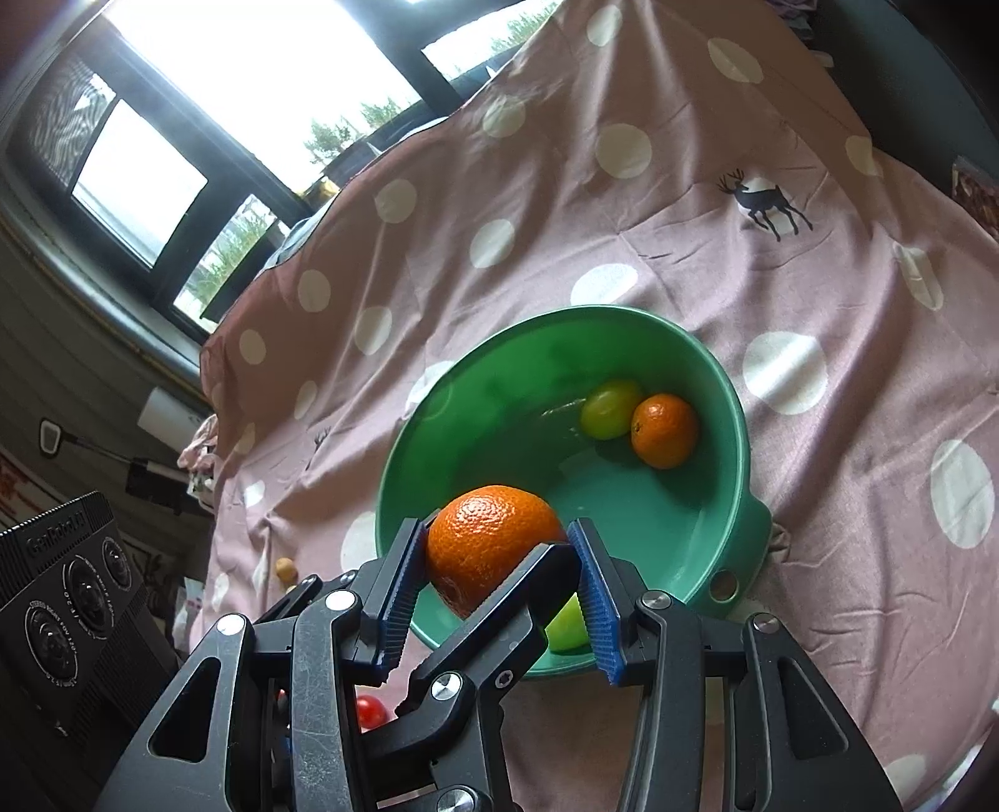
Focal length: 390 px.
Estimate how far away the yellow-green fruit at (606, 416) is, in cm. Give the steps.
True size ≈ 4.1 cm
Edges: (596, 439), (623, 379)
Size in pixels = √((623 - 596)² + (439 - 379)²) = 66 px
Distance from the camera = focal length × true size / size in pixels = 390 × 4.1 / 66 = 24.2 cm
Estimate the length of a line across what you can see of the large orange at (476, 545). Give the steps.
True size ≈ 4.0 cm
Edges: (431, 581), (538, 497)
Size in pixels = √((538 - 431)² + (581 - 497)²) = 136 px
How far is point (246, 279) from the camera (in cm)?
110.1
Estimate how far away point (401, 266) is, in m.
0.481
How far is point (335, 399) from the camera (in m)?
0.502
